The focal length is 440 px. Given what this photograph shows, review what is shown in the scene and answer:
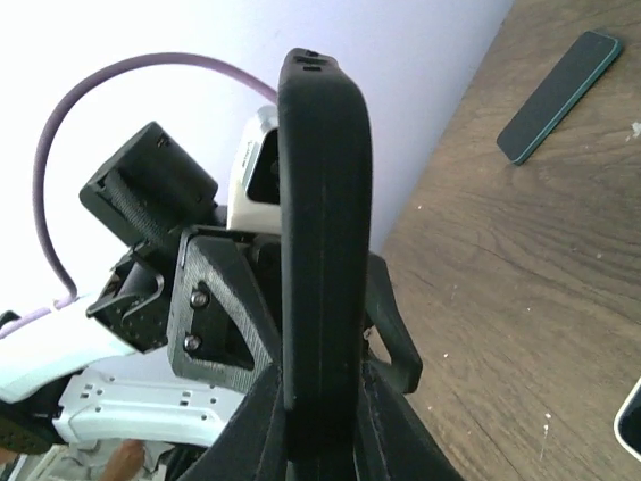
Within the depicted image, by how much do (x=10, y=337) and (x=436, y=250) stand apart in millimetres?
467

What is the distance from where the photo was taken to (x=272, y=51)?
2.259 ft

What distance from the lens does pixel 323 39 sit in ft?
2.298

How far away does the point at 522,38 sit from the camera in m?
0.607

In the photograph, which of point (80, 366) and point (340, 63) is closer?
point (80, 366)

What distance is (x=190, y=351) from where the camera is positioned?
0.642ft

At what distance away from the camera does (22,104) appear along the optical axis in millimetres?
627

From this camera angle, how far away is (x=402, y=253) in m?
0.650

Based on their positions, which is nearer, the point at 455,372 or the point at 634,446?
the point at 634,446

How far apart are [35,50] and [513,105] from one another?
65.9 centimetres

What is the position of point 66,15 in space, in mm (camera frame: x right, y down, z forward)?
(-362, -321, 612)

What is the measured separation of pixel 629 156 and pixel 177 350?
37.9 centimetres

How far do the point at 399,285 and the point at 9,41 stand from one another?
0.645 metres

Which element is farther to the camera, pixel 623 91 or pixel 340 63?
pixel 340 63

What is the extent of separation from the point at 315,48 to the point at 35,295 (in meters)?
0.599

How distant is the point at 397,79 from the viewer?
2.423 ft

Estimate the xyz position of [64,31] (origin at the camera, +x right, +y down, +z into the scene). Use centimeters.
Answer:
(-36.7, -30.0, 61.6)

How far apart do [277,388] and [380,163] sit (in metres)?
0.709

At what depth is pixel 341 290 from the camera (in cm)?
6.7

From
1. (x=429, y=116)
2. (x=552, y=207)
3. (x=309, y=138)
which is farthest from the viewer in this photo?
(x=429, y=116)

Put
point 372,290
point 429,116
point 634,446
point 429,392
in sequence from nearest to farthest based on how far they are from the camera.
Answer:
point 372,290, point 634,446, point 429,392, point 429,116

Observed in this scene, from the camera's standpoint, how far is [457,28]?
0.739 metres

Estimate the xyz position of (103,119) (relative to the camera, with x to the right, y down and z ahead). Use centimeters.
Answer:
(-32.8, -18.3, 65.9)
